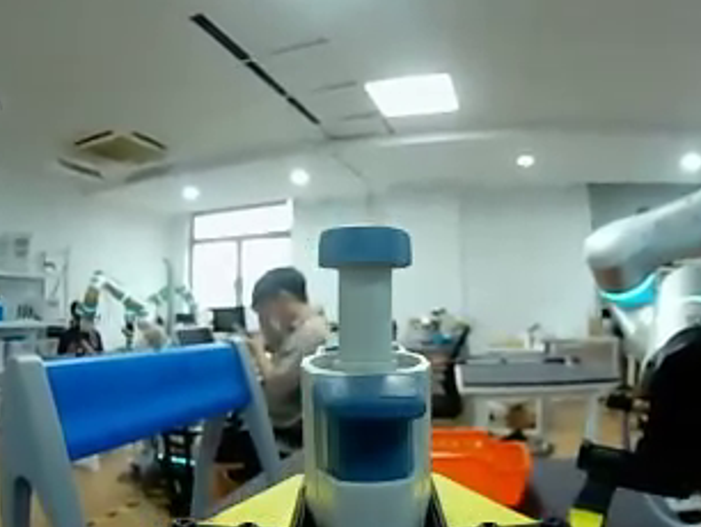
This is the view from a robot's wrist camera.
How far is the spot at (495, 214) from where the picture was taken?
544 cm
How far is the spot at (67, 69) from where the picture was taken?
262 cm
How far is the spot at (216, 278) from where the picture was taken?
619 cm
How far is the spot at (287, 436) from where the picture was taken?
173 cm
How far is the spot at (431, 276) from where the picture was taken?
553 cm
How far is the spot at (40, 253) from where the picture was taken?
436 cm
Tell me the distance between the spot at (67, 69) and the spot at (431, 276).
427 cm
what is distance between the spot at (33, 56) and the spot at (40, 253)
264 cm
